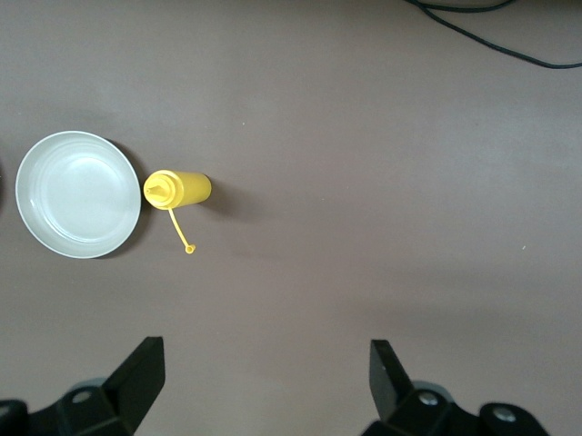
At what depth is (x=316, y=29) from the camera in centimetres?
52.2

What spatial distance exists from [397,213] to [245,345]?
334 mm

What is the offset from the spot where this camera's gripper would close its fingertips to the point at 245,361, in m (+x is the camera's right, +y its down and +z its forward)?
(-0.069, 0.183, 0.433)

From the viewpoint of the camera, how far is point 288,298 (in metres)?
0.58

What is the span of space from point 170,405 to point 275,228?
37.2cm

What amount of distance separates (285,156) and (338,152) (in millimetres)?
83

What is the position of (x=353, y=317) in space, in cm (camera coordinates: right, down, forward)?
(9.8, 16.1, 57.5)

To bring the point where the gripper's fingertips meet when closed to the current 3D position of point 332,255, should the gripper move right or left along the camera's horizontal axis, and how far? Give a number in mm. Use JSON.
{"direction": "right", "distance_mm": 74}

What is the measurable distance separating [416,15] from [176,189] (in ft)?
1.39

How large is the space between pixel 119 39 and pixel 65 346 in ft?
1.73

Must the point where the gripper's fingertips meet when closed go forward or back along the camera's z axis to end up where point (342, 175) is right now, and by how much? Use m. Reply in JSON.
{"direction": "forward", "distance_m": 0.384}

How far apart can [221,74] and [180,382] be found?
522mm

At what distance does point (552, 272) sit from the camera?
1.798ft

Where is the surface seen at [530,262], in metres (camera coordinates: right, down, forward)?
(0.373, 0.067, 0.548)

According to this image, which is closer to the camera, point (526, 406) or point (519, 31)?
point (519, 31)

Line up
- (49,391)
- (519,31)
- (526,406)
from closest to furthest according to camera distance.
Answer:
(519,31)
(526,406)
(49,391)

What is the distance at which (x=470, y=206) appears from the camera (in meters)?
0.54

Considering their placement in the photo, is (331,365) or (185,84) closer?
(185,84)

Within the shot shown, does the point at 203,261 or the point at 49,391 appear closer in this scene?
the point at 203,261

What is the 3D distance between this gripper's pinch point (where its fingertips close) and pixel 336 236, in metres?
0.41

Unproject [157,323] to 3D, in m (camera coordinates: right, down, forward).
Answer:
(-0.231, 0.179, 0.599)

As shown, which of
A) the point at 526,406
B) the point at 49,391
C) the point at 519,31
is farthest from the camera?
the point at 49,391

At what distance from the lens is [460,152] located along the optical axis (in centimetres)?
53.3

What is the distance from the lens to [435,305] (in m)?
0.56

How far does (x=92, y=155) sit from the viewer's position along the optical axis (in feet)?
1.84

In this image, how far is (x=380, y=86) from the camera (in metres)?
0.53

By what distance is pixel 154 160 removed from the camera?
0.56 metres
